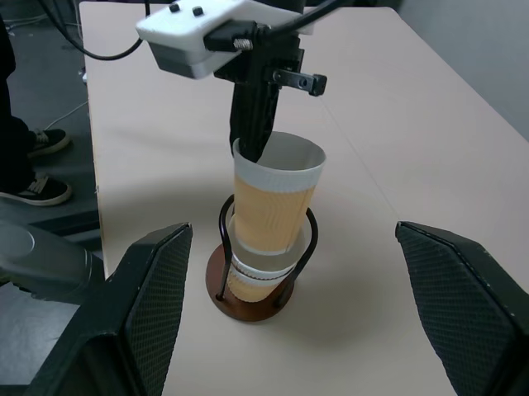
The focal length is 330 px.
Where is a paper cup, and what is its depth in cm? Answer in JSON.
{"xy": [274, 187], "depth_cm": 22.6}
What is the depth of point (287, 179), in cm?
22.0
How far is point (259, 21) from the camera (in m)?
0.172
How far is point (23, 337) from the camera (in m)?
0.926
